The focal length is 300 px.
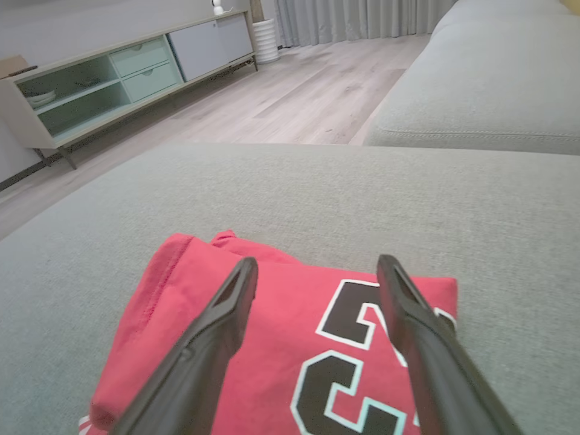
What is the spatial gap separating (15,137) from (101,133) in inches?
22.77

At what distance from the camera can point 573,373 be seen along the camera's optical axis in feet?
0.45

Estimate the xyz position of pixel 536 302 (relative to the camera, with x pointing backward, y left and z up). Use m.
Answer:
(-0.171, -0.157, -0.053)

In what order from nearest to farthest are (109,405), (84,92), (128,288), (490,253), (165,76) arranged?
(109,405), (490,253), (128,288), (84,92), (165,76)

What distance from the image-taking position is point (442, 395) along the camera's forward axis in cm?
5.5

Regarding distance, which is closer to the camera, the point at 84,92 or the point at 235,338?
the point at 235,338

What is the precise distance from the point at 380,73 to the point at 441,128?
6.159 ft

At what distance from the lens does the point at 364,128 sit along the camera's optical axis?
141.8 cm

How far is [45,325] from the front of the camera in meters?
0.28

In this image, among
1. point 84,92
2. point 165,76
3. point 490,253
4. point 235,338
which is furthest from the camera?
point 165,76

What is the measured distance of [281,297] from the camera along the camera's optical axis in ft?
0.58

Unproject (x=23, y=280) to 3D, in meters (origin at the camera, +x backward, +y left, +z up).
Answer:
(-0.342, 0.300, -0.071)

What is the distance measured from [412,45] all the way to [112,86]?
240.8cm

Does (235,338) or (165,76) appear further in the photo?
(165,76)

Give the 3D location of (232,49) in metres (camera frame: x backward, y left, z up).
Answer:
(-2.699, 0.490, 1.437)

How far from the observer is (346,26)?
343.1cm

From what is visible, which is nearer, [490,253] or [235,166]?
[490,253]

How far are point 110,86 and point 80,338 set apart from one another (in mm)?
2188

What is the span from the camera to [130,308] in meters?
0.20

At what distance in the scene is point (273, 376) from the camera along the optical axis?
0.489 ft

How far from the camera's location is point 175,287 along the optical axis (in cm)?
20.9

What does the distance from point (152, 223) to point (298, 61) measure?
3119mm

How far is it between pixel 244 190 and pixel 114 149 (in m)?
1.91
